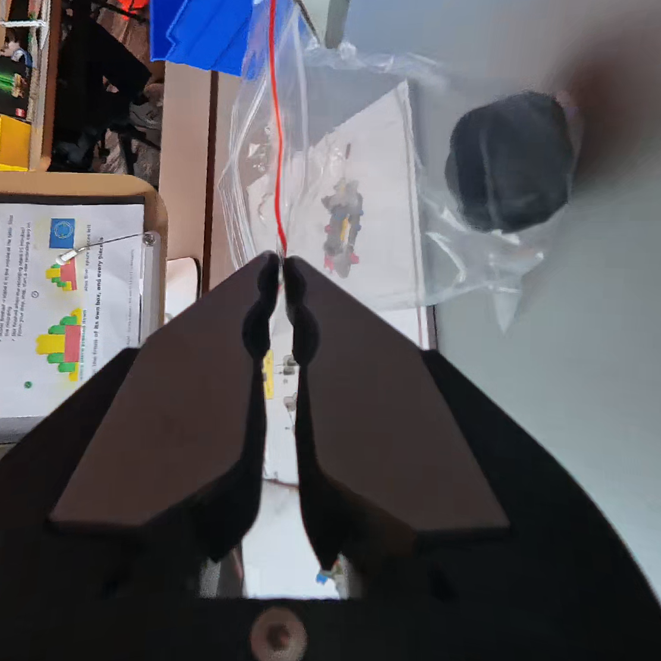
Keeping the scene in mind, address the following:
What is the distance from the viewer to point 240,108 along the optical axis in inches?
15.35

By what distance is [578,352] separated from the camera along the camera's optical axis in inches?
8.82

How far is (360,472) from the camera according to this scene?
0.074 metres

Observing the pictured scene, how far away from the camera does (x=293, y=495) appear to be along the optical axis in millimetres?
356

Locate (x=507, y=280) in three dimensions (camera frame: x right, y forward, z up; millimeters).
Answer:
(86, 250, 27)

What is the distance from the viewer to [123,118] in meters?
2.175

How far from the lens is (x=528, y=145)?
194 millimetres

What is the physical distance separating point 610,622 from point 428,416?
34mm

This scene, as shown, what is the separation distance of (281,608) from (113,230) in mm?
475

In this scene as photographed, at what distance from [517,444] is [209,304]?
67 mm

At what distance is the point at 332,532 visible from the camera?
0.249 ft

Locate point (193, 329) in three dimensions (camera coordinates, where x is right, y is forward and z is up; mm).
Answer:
(-29, 98, 1)

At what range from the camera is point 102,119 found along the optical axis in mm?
2107

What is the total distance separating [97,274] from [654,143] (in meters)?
0.437

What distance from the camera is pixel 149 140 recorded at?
2360 millimetres

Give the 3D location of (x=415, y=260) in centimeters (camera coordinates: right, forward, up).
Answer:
(4.8, 28.8, 4.3)
